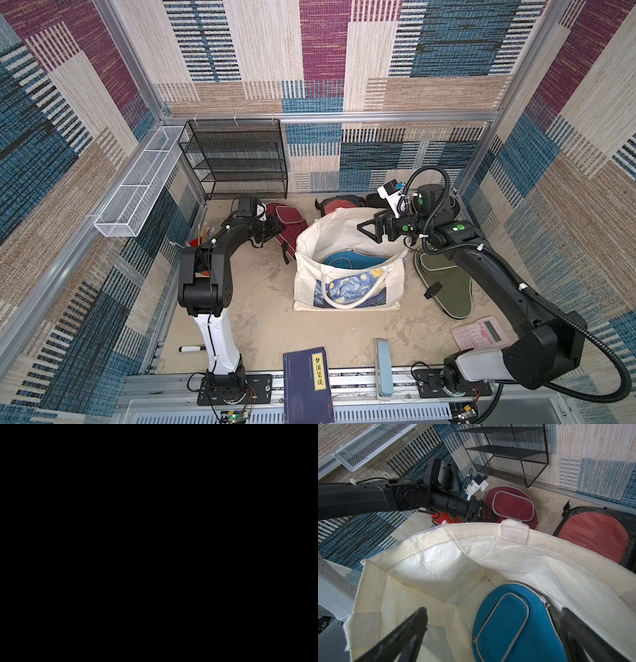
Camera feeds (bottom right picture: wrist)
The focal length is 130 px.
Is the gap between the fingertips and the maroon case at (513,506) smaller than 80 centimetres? Yep.
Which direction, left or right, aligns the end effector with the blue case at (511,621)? Right.
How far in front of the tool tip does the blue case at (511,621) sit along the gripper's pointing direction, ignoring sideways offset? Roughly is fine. About 14 centimetres.
